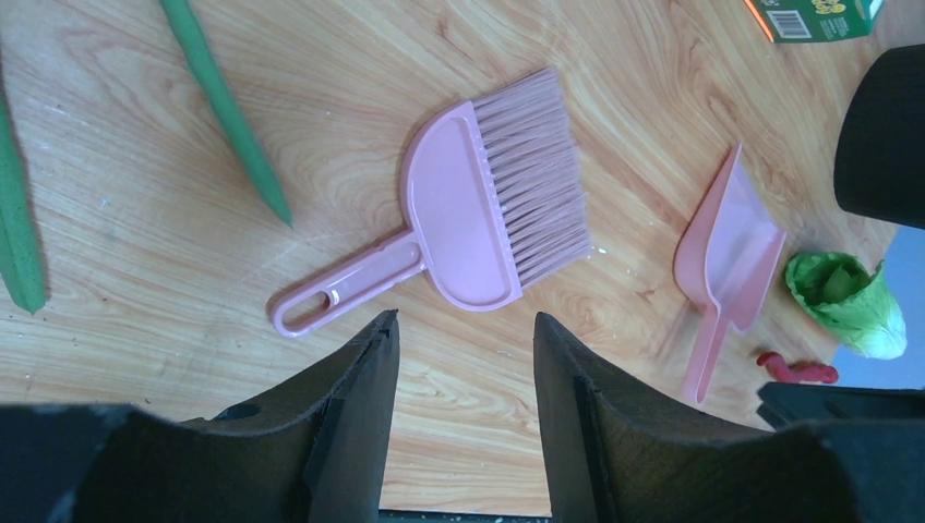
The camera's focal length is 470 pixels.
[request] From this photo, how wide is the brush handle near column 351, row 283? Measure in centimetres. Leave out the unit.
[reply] 2.2
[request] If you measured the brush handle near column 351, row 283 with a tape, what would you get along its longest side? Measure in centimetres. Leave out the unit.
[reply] 8.2
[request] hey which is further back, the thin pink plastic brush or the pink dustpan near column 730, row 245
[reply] pink dustpan
